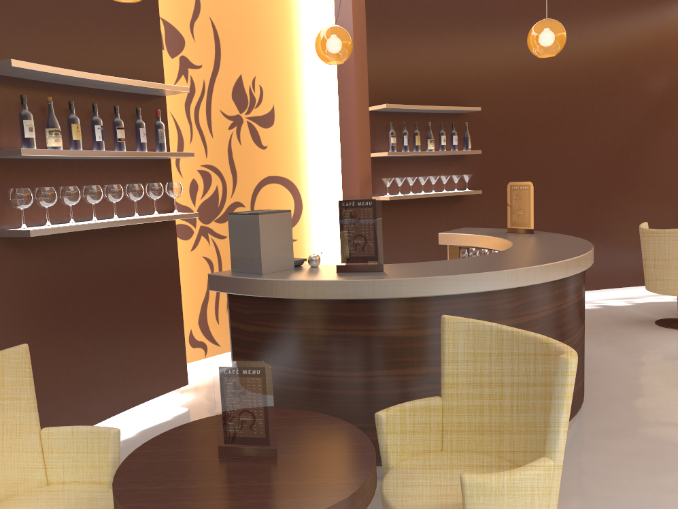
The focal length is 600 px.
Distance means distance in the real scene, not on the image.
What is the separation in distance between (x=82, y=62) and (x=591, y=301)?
19.9 feet

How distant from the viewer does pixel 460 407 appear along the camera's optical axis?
251 cm

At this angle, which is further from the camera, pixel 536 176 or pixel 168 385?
pixel 536 176

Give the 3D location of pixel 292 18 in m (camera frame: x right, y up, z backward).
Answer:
(-0.47, 2.38, -6.09)

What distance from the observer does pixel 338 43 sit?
15.0 ft

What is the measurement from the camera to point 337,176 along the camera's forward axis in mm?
6675

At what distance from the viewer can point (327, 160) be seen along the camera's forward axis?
21.5 feet

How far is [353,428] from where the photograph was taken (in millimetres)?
2259

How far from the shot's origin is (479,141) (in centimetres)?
666

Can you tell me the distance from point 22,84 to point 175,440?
2.33 m

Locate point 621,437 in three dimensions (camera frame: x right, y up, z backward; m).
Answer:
(1.69, -1.09, -3.60)

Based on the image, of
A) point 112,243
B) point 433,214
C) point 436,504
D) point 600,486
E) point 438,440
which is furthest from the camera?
point 433,214

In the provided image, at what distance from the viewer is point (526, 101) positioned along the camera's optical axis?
6.85m

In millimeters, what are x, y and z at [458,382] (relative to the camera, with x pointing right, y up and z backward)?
(499, -532, -2513)

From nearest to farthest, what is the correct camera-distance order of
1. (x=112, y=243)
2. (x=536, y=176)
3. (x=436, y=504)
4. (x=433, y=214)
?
1. (x=436, y=504)
2. (x=112, y=243)
3. (x=433, y=214)
4. (x=536, y=176)

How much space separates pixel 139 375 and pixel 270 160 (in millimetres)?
2619

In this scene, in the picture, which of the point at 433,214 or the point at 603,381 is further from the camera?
the point at 433,214

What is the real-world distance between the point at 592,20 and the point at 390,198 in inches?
138

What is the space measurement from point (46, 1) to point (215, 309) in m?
2.97

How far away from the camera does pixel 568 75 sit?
6.99 m

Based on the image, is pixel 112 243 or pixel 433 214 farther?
pixel 433 214

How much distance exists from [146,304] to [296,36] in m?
3.33

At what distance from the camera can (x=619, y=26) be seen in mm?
7076
